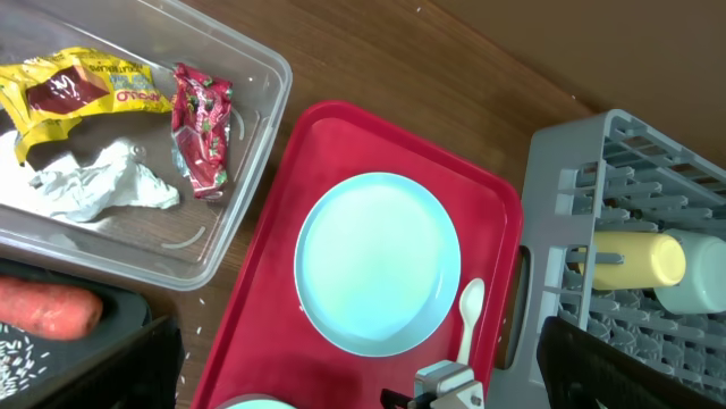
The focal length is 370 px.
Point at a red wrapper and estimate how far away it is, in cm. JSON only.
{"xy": [202, 126], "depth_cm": 32.8}
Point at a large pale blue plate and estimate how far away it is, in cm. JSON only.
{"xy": [377, 264], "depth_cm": 39.2}
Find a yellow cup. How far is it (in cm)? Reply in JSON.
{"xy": [635, 260], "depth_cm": 40.7}
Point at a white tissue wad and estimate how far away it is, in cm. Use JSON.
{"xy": [96, 188], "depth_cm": 29.5}
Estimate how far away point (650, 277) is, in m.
0.402
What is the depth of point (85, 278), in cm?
29.7
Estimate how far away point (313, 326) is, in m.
0.362
